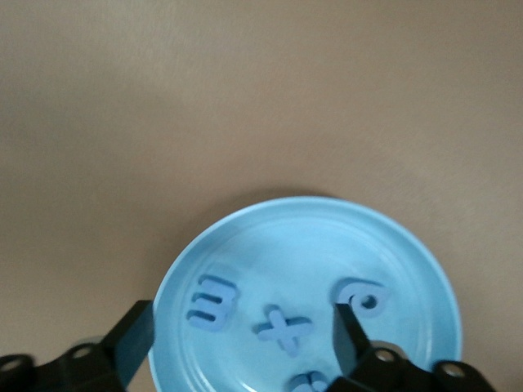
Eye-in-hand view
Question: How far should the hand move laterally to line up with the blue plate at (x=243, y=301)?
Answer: That's 0.4 cm left.

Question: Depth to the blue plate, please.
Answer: I'd say 21.6 cm.

